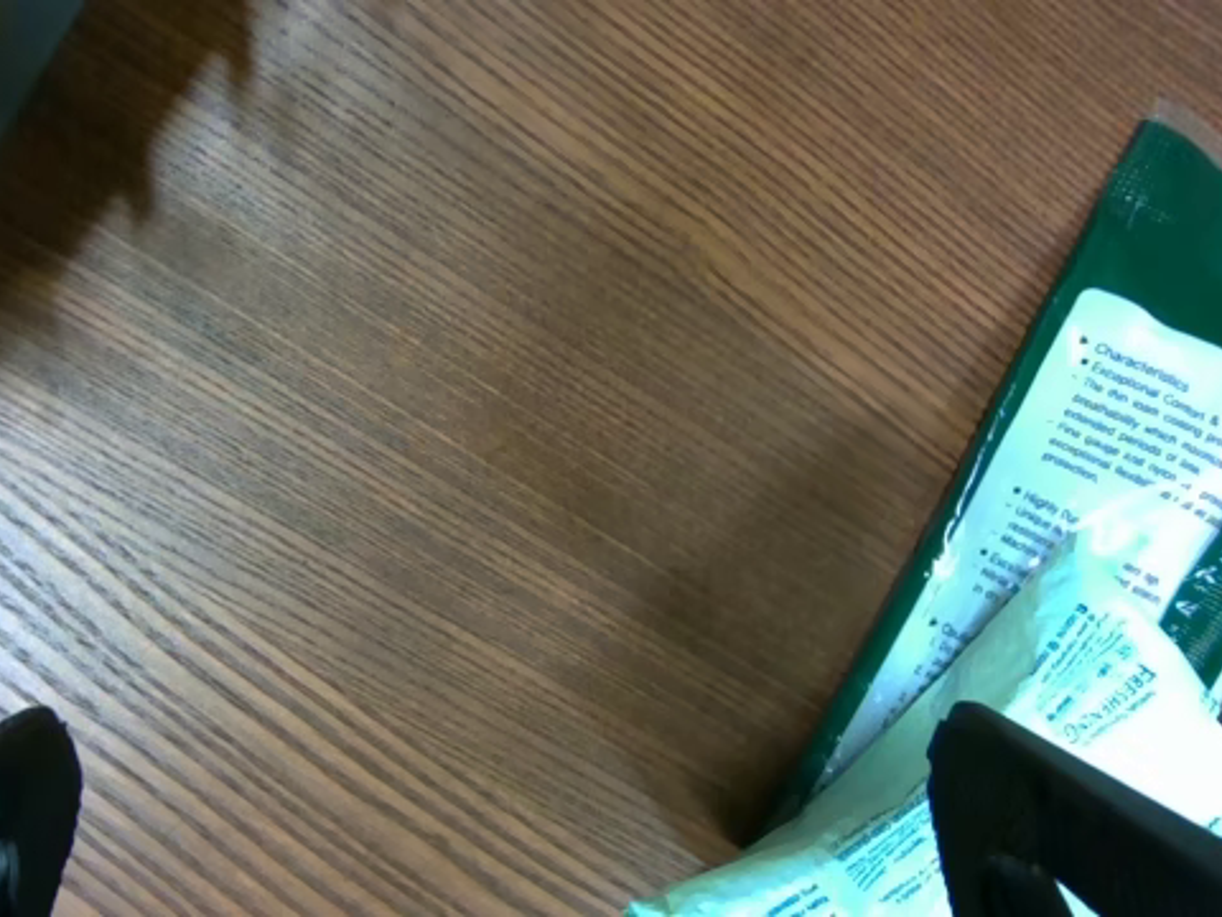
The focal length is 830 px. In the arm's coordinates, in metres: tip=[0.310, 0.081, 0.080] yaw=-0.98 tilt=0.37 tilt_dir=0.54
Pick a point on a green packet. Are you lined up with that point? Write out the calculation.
Green packet: pixel (1154, 393)
Spot straight below the gripper: (496, 574)
Error right in the image ≈ 0.140 m
Error up in the image ≈ 0.043 m
Image right, in the arm's axes = (cos(yaw), sin(yaw)) = (cos(-0.98), sin(-0.98)) = (0.557, -0.830)
Image up, in the arm's axes = (-sin(yaw), cos(yaw)) = (0.830, 0.557)
Move = error right × image right + error up × image up = 0.140 × (0.557, -0.830) + 0.043 × (0.830, 0.557) = (0.114, -0.092) m
New position = tip + move = (0.310, 0.081) + (0.114, -0.092) = (0.424, -0.011) m
Distance to move = √(0.114² + (-0.092)²) = 0.146 m
Lined up (within 0.02 m)? 0.146 ≥ 0.02, so no
